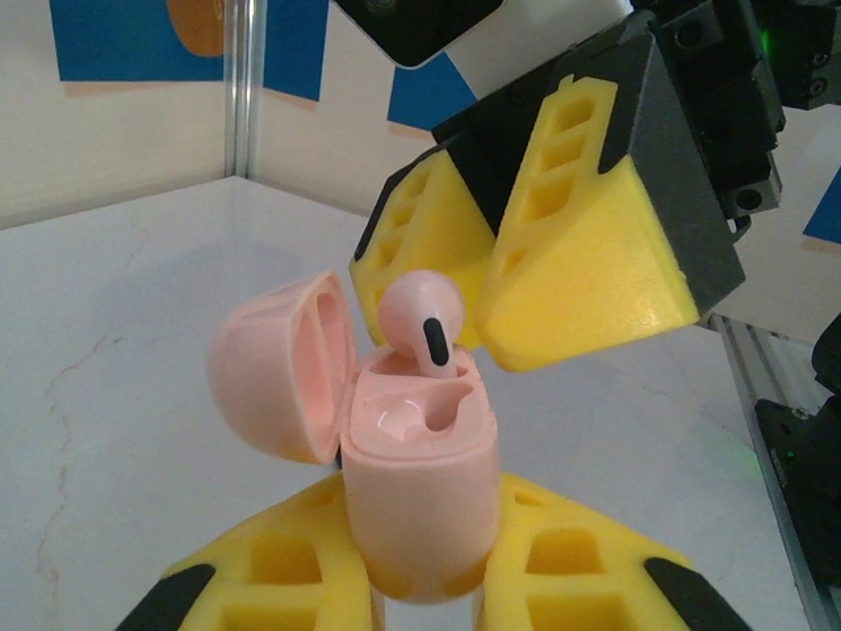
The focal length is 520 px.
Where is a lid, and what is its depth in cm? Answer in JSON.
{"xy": [281, 362], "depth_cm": 6.2}
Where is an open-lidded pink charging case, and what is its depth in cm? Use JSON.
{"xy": [296, 393], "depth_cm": 6.3}
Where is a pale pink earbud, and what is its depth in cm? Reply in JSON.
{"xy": [422, 308], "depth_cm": 8.1}
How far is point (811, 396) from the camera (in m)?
0.512
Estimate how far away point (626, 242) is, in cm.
8.8
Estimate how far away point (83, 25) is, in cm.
54.0
